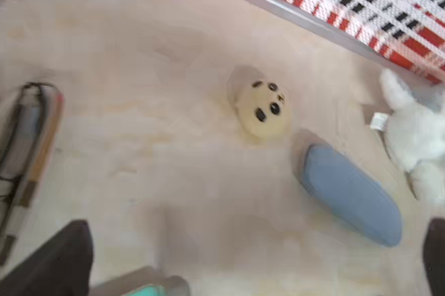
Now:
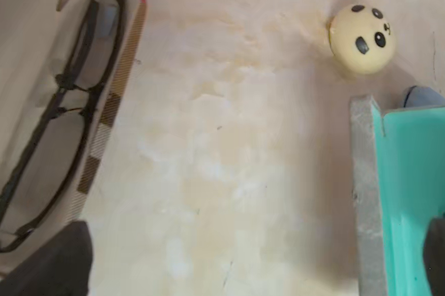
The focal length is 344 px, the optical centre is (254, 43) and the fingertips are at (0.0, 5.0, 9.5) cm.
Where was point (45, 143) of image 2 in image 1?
out of view
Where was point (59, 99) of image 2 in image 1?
out of view
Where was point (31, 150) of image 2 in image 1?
out of view
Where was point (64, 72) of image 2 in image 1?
out of view
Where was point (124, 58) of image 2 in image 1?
[42, 149]
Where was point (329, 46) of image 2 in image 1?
[236, 118]
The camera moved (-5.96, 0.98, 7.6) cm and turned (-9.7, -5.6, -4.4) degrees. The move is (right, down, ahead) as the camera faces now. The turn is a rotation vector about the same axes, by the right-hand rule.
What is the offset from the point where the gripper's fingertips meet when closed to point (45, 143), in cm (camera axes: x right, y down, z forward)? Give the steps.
In image 1: out of view, so can't triangulate
Depth ~ 19.8 cm
Right of the camera ~ -12.1 cm
Down from the camera ~ 5.4 cm
From the fingertips = (right, down, depth) - fingertips = (-12.1, 5.4, 19.8) - (0.0, 5.0, 9.5) = (-12.1, 0.4, 10.3) cm
Is that point where the fingertips would close? no
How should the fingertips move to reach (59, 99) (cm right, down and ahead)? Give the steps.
In image 1: out of view, so can't triangulate
Depth ~ 19.1 cm
Right of the camera ~ -10.9 cm
Down from the camera ~ 2.9 cm
From the fingertips = (right, down, depth) - fingertips = (-10.9, 2.9, 19.1) - (0.0, 5.0, 9.5) = (-10.9, -2.1, 9.6) cm
Is that point where the fingertips would close? no
